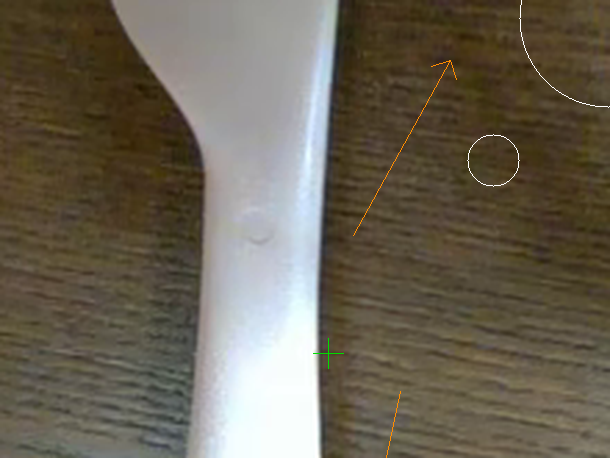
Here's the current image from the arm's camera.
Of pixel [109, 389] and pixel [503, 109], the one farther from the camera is pixel [109, 389].
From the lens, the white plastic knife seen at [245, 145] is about 0.09 metres away.
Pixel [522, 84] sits 0.09 metres from the camera.
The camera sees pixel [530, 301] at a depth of 0.10 metres.
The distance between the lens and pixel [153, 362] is 0.11 metres.
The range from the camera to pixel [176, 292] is 0.11 metres.
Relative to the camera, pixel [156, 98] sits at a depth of 0.10 metres.
